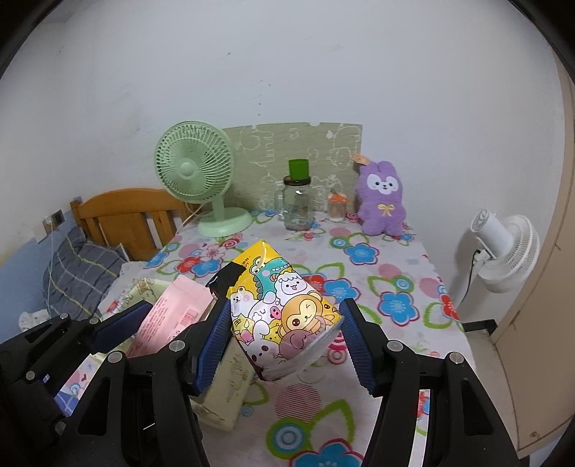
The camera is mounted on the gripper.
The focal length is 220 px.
estimated depth of pixel (x=192, y=156)	44 centimetres
straight-line distance pixel (x=288, y=327) to pixel (x=345, y=83)	65 centimetres
pixel (x=455, y=141) range from camera	49 centimetres
closer: pixel (x=315, y=275) or pixel (x=274, y=150)	Pixel (x=315, y=275)
farther from lens, pixel (x=345, y=83) or pixel (x=380, y=363)	Pixel (x=345, y=83)
